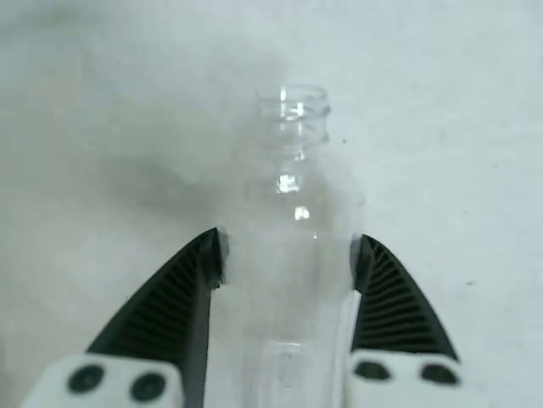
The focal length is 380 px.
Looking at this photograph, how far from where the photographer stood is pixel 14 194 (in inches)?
5.27

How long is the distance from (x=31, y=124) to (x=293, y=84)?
3.32 inches

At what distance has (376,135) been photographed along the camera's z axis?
0.12 meters

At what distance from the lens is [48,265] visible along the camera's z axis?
0.480 feet

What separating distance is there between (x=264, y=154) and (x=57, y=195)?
74 mm

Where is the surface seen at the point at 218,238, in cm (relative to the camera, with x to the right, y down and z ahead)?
(-2.1, 1.2, 13.4)

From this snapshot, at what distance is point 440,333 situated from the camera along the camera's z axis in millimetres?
88

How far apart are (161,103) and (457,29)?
8.7cm

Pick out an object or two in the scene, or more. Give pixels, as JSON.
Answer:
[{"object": "clear bottle", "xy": [293, 161]}]

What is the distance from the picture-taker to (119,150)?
12.5 centimetres

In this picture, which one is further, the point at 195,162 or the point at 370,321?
the point at 195,162

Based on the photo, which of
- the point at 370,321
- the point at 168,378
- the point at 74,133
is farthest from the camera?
the point at 74,133

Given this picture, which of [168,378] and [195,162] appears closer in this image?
[168,378]

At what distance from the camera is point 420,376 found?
0.245 feet

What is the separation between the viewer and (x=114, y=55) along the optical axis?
0.11 m

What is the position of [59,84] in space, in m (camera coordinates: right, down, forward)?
(-0.066, -0.036, 0.117)

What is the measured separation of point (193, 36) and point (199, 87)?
0.54 inches

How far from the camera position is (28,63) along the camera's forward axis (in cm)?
11.4
